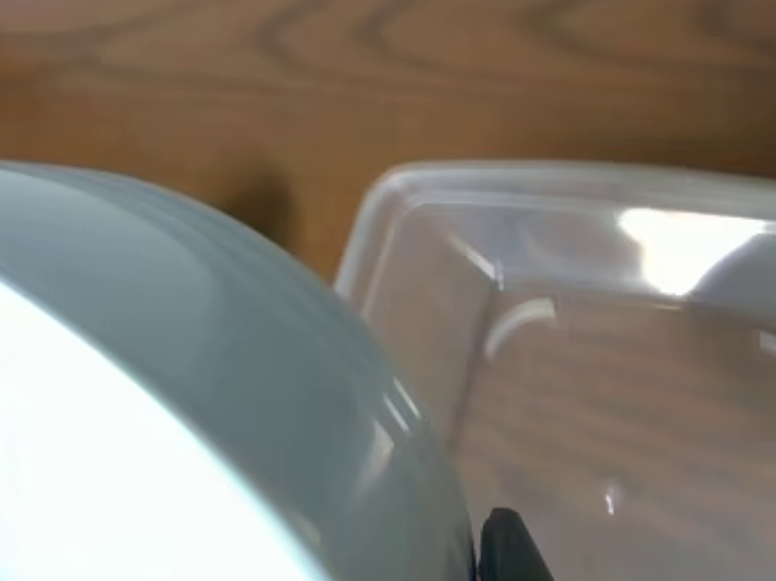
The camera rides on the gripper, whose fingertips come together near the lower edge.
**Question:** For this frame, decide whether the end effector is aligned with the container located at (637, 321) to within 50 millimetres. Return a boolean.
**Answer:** false

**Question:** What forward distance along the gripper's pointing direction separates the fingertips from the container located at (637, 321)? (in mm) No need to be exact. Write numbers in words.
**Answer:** two hundred twenty millimetres

